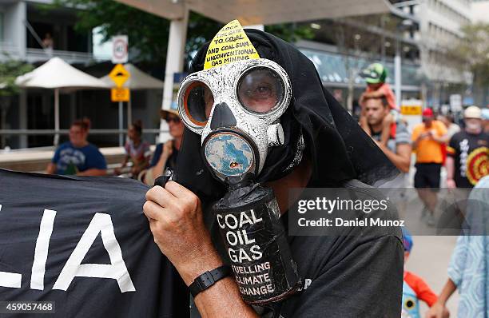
End to end, the gas mask near column 240, row 157 spans about 0.40 m.
The distance between the camera and the black wristwatch near column 208, row 279 comes out to 1.29 m.
The gas mask near column 240, row 157 appears at a camera distance of 1.23 m.
Straight-line distance, the black wristwatch near column 208, row 279 to the black hood near column 304, row 119: 0.28 m.
